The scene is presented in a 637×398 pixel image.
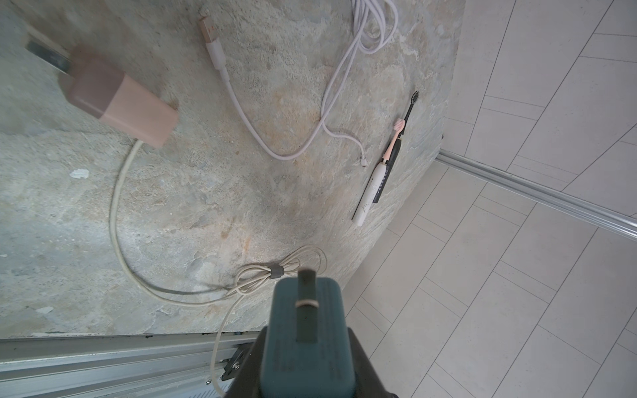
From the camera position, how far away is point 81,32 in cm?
12.0

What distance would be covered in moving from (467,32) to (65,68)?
639 mm

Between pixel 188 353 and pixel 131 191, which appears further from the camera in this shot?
pixel 188 353

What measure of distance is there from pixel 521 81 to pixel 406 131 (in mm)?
257

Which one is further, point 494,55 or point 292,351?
point 494,55

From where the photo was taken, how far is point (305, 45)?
8.56 inches

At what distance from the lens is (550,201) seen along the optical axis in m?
0.618

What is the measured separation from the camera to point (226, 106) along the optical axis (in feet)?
0.632

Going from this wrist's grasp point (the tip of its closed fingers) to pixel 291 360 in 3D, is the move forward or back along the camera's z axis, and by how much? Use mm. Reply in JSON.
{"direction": "back", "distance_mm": 30}

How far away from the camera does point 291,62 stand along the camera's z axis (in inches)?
8.48

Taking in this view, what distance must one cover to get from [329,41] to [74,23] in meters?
0.202

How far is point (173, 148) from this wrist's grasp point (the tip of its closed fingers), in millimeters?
168

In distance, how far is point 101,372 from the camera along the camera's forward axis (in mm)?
228

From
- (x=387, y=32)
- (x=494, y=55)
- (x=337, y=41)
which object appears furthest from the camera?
(x=494, y=55)

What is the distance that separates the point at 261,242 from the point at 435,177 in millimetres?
694

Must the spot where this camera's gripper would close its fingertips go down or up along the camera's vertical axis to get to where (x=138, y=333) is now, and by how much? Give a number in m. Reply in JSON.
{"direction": "down", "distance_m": 0.075}

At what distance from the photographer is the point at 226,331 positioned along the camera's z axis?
35.9 centimetres

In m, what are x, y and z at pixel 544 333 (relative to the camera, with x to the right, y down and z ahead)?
(0.579, 0.284, 0.543)

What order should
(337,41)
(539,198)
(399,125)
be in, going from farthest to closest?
(539,198), (399,125), (337,41)

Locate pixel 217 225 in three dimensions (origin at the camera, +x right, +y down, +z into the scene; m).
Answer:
(-0.102, 0.017, 0.247)

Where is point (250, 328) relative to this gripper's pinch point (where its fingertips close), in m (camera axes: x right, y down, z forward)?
(-0.108, 0.154, 0.312)

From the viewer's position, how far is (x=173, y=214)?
20.4 cm

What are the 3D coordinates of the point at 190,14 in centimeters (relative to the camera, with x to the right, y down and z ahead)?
(-7.9, -12.1, 14.8)

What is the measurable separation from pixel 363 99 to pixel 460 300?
1.985 feet

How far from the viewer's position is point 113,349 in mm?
223

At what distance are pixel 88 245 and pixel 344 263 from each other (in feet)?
1.705

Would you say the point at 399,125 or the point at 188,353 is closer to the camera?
the point at 188,353
